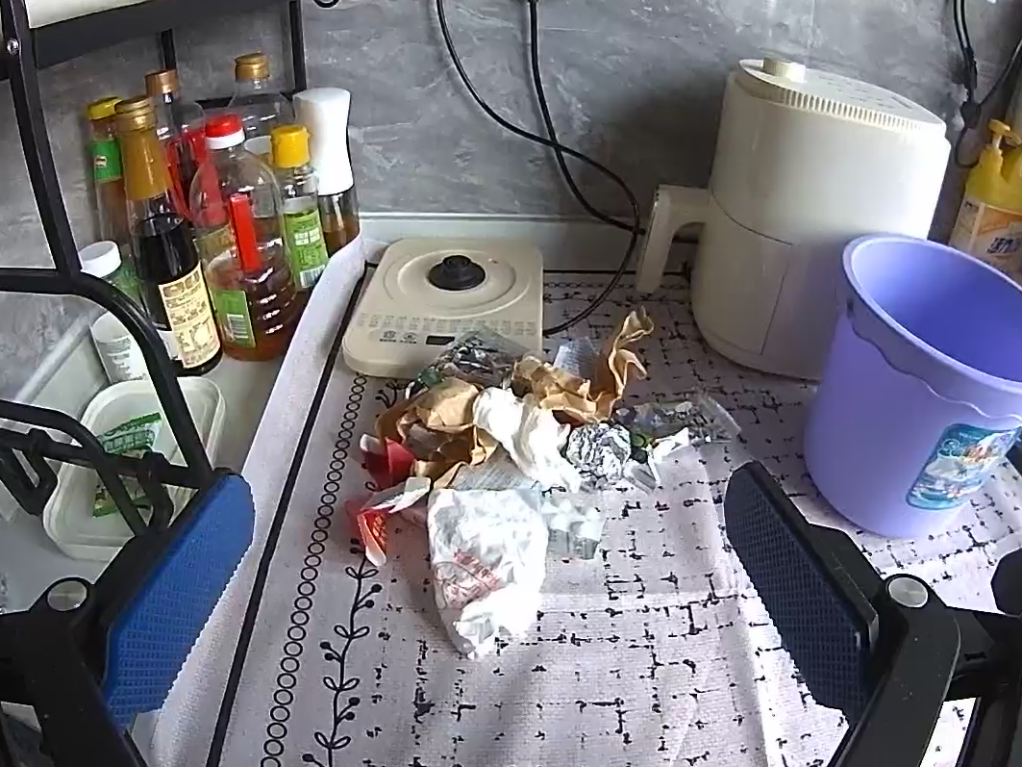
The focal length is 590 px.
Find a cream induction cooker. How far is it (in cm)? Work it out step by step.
Pixel: (431, 291)
Edge pixels: (358, 307), (541, 307)
Apparent size = 541 - 358 = 183 px
Real size ~ 17.1 cm
Distance = focal length * real size / apparent size = 590 * 17.1 / 183 = 55.1 cm
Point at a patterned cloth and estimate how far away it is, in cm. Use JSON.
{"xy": [650, 729], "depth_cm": 24.7}
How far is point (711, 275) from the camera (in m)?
0.510
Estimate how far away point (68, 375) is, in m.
0.423
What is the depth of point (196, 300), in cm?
46.7
